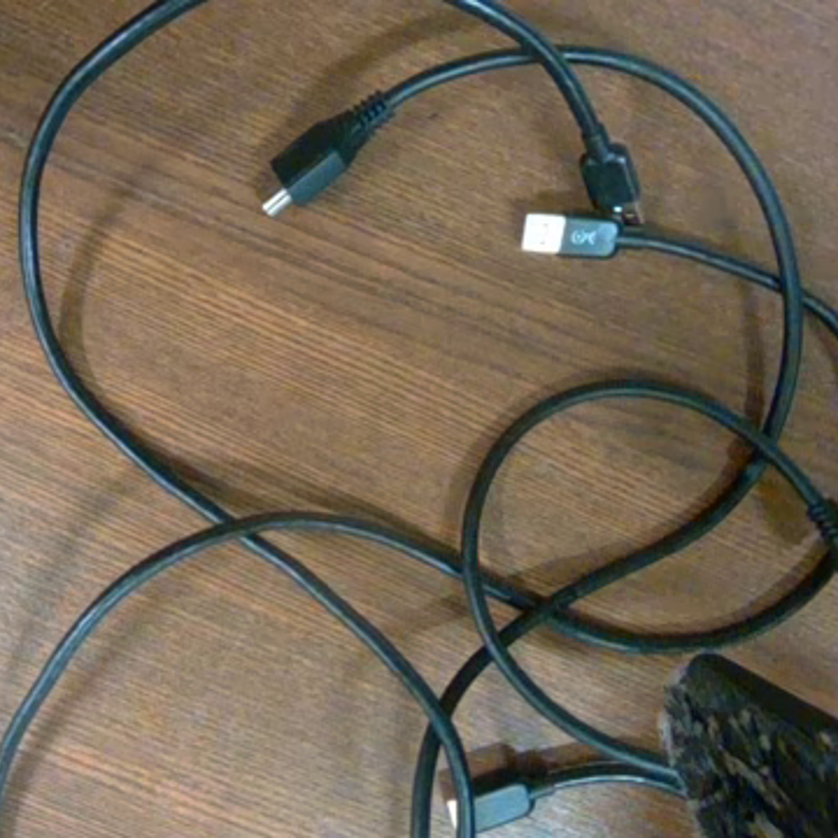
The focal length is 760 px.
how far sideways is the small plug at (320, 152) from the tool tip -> Left: 0.3 cm
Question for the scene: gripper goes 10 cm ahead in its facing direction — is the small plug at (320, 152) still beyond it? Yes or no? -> Yes
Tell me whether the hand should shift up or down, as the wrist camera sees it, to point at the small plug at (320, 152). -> Up
